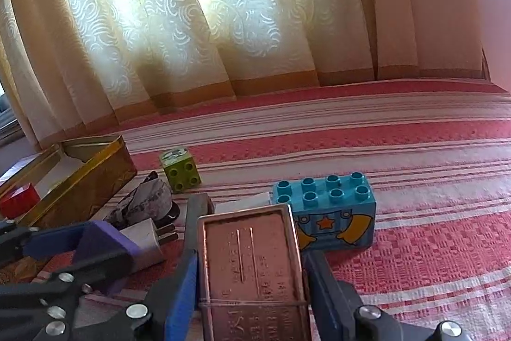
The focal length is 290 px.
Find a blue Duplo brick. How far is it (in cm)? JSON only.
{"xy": [333, 210], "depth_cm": 16.1}
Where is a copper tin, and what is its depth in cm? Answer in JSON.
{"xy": [259, 339], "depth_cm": 9.1}
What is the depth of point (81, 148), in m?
0.382
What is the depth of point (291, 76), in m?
0.467
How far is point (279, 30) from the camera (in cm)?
41.4
